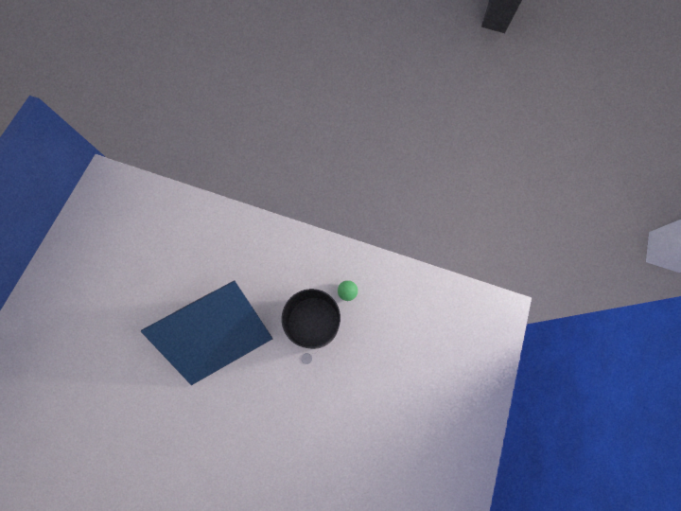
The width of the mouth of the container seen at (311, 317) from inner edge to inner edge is 9.6 cm.
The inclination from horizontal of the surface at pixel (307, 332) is 0 degrees.
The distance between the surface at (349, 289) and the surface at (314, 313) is 8.6 cm.
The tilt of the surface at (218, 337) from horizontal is 46 degrees.
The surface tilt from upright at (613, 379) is 0 degrees.
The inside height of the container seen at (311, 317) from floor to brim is 7.9 cm.
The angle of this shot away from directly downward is 16 degrees.
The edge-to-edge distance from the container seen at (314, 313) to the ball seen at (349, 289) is 1.9 cm.
